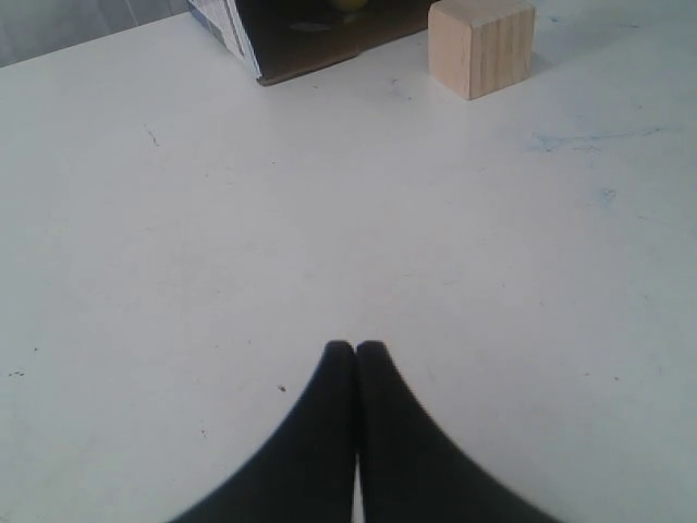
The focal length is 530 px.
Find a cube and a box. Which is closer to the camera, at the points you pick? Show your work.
Cube: pixel (481, 46), depth ≈ 42.0 cm
Box: pixel (234, 27), depth ≈ 47.3 cm
Comparison: 42.0 < 47.3
Closer to the camera: cube
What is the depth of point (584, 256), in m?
0.306
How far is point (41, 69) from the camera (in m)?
0.590
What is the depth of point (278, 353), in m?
0.279
